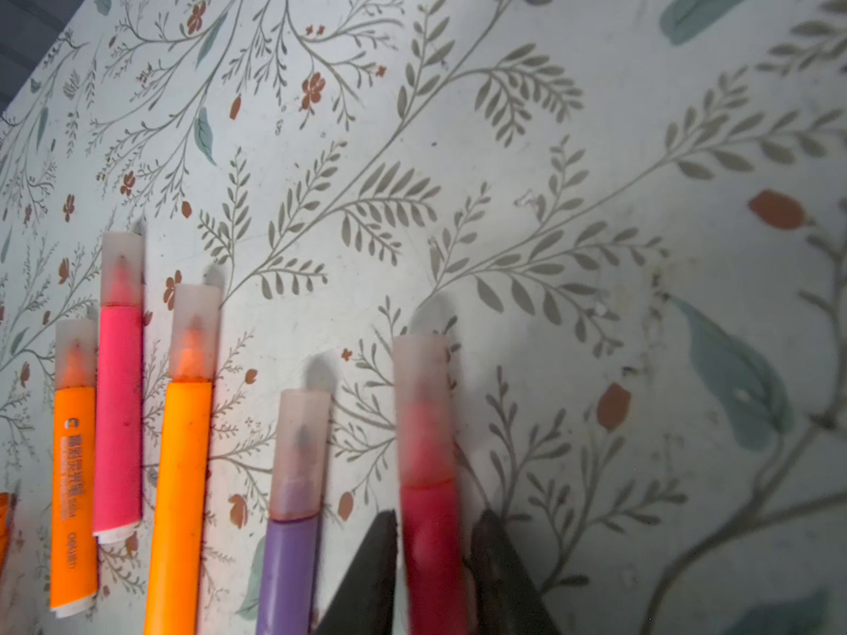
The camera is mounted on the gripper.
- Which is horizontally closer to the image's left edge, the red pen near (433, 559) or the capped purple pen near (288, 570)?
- The capped purple pen.
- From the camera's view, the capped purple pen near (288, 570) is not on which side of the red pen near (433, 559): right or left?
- Right.
